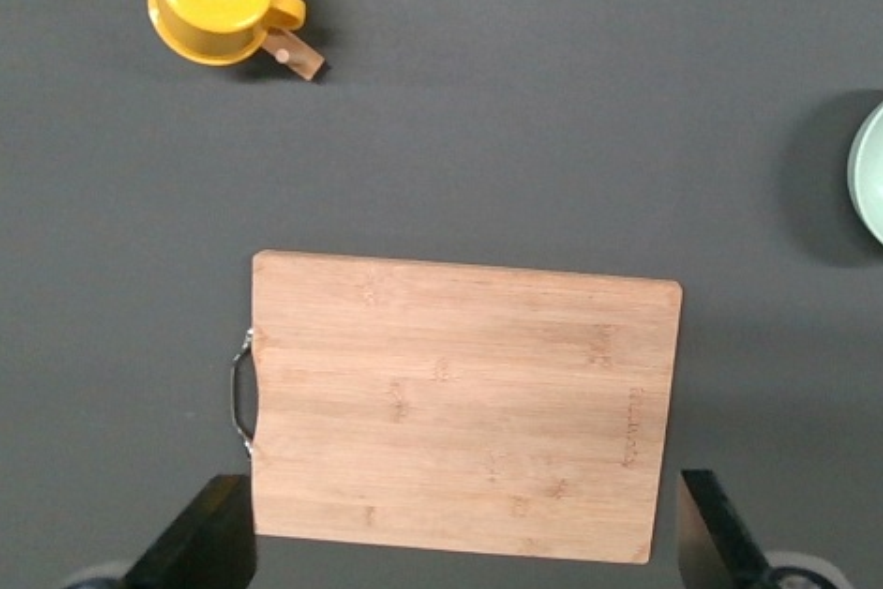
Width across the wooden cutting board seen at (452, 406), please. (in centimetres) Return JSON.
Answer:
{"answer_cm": 32.2}
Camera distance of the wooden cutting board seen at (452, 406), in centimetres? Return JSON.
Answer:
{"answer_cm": 57.6}
